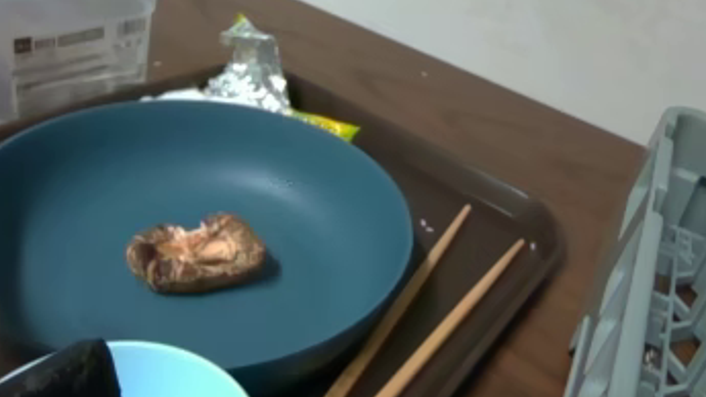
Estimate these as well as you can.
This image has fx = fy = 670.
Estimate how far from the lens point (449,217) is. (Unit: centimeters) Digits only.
43.4
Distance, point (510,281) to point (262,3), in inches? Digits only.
17.5
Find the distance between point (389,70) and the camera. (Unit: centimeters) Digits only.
62.2
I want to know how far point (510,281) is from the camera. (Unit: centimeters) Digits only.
38.9
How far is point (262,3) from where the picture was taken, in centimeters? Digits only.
70.4
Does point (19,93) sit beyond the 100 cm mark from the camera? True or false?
False.
